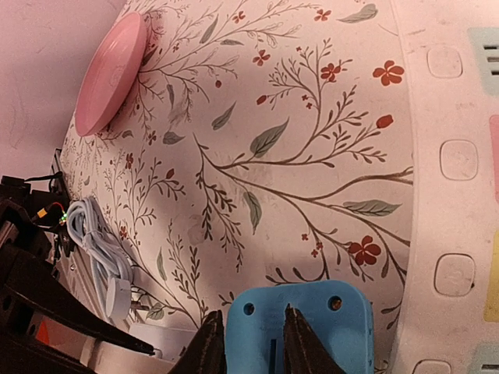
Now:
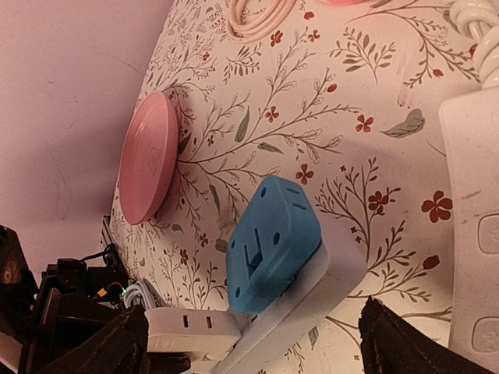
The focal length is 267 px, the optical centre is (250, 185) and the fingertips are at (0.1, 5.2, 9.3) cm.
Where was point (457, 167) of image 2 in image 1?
[403, 15]
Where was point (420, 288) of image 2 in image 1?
[375, 148]
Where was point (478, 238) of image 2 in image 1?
[428, 65]
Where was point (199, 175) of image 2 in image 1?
[158, 79]
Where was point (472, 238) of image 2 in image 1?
[421, 64]
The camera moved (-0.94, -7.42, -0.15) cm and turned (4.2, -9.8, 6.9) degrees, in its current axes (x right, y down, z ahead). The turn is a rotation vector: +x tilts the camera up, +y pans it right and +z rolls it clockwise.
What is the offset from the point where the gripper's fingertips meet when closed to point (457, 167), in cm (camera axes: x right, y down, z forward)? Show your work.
Same point in image 1: (403, 15)
Lens distortion: too large to triangulate
Estimated depth ≈ 8.8 cm
Right of the camera ≈ 8.6 cm
Down from the camera ≈ -0.8 cm
From the fingertips = (right, down, depth) - fingertips = (8.6, -0.8, 8.8) - (0.1, 5.2, 9.3) = (8.5, -6.0, -0.5) cm
Between the fingers? no
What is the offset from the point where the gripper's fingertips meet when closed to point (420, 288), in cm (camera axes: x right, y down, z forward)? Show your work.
Same point in image 1: (375, 148)
Lens distortion: too large to triangulate
Estimated depth ≈ 11.5 cm
Right of the camera ≈ 9.1 cm
Down from the camera ≈ 5.5 cm
From the fingertips = (right, down, depth) - fingertips = (9.1, 5.5, 11.5) - (0.1, 5.2, 9.3) = (9.0, 0.3, 2.2) cm
Between the fingers? no
